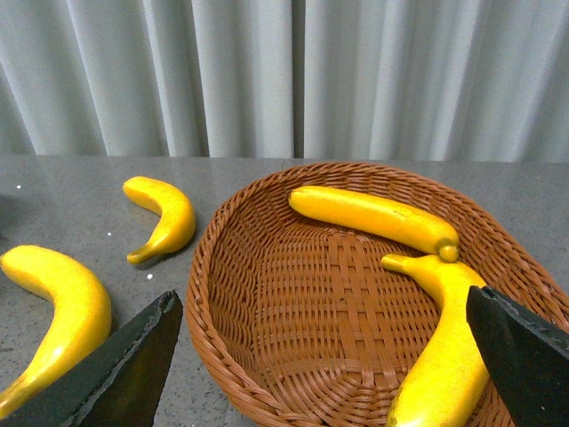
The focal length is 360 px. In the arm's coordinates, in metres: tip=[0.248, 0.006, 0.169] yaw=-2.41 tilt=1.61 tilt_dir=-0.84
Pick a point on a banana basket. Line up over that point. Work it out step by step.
Banana basket: at (268, 303)
Spot straight below the gripper: below the picture
Offset right in the picture ≈ -0.026 m
Offset up in the picture ≈ 0.157 m
Picture right, in the arm's axes = (cos(yaw), sin(yaw)) = (cos(-2.41), sin(-2.41)) = (-0.744, -0.668)
Picture up, in the arm's axes = (-sin(yaw), cos(yaw)) = (0.668, -0.744)
Move = offset right × picture right + offset up × picture up = -0.026 × (-0.744, -0.668) + 0.157 × (0.668, -0.744) = (0.124, -0.099) m
Target = tip + move = (0.248, 0.006) + (0.124, -0.099) = (0.372, -0.093) m
Distance to move = √(0.124² + (-0.099)²) = 0.159 m
Lined up already (within 0.02 m)? 0.159 ≥ 0.02, so no
